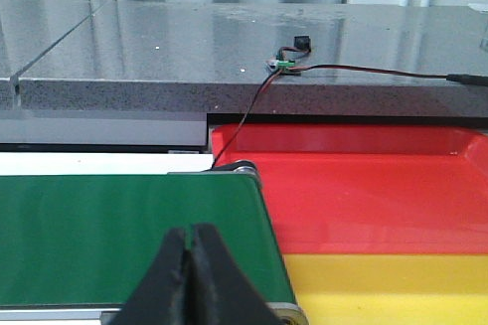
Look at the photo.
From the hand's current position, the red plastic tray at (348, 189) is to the right.
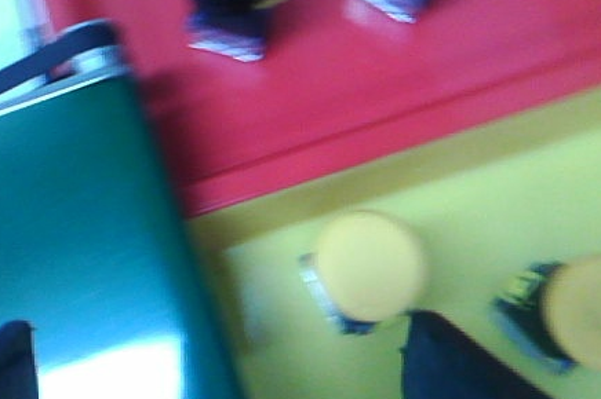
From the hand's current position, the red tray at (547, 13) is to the right.
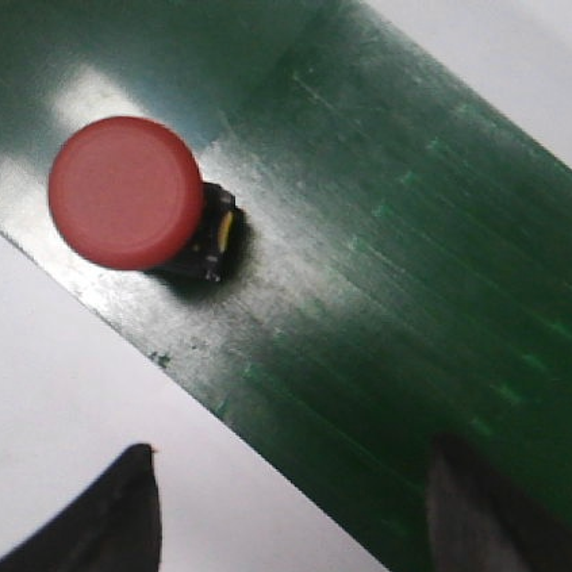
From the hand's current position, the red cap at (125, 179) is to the left.
